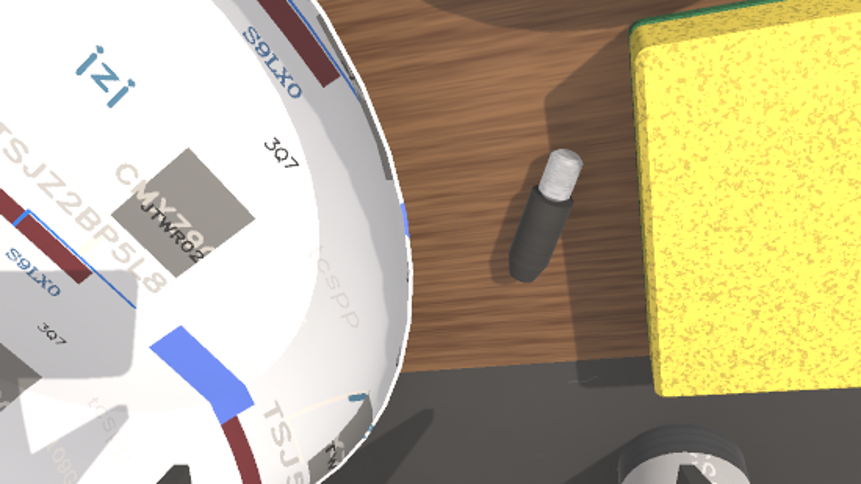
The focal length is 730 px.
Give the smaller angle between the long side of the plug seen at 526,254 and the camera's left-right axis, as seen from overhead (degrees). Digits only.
76

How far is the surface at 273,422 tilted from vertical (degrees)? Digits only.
56

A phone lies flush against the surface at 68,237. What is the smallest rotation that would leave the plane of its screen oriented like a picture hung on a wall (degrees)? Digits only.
90

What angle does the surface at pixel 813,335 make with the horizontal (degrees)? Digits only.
0

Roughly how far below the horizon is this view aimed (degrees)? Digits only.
59

